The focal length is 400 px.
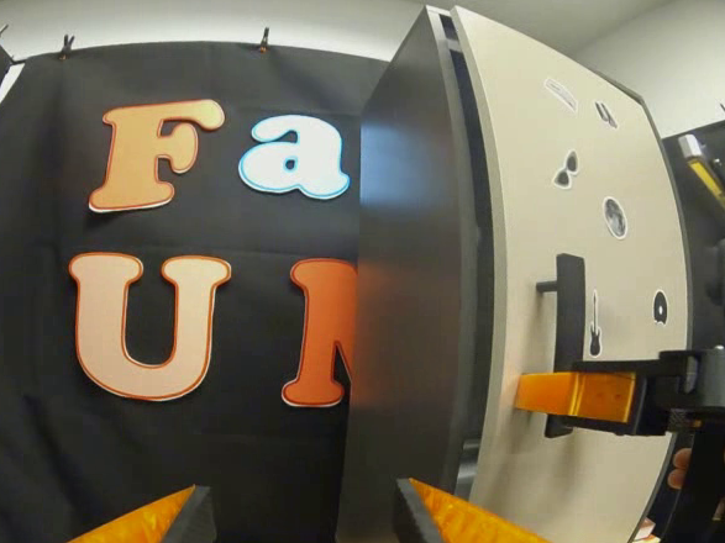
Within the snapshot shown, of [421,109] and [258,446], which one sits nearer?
[421,109]

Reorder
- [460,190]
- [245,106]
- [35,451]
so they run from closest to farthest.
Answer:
[460,190], [35,451], [245,106]

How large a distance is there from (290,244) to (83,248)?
1.370 feet

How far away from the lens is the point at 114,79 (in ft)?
2.400

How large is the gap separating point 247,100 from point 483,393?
868mm

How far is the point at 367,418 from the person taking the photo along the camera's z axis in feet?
1.680

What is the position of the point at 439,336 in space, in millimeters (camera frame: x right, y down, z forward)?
(71, 65, 349)

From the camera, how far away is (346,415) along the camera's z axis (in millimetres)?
704

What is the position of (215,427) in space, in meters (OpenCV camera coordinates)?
(-0.269, 0.331, 0.645)

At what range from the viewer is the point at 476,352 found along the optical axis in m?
0.309

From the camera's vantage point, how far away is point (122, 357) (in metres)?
0.616

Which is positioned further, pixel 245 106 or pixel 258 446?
pixel 245 106

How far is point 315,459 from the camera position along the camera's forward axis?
2.231 feet

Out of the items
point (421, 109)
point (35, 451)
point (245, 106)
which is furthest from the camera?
point (245, 106)

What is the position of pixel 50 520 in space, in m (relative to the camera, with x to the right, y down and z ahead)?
(-0.662, 0.611, 0.487)

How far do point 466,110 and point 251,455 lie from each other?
72.2cm

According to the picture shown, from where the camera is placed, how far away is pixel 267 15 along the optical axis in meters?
0.922

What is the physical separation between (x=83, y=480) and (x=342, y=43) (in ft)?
4.646

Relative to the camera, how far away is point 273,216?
76.4 centimetres

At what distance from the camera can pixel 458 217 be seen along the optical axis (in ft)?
1.098

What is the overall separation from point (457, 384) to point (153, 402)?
23.18 inches

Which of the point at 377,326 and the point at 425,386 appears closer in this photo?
the point at 425,386

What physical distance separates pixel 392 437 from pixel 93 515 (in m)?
0.725
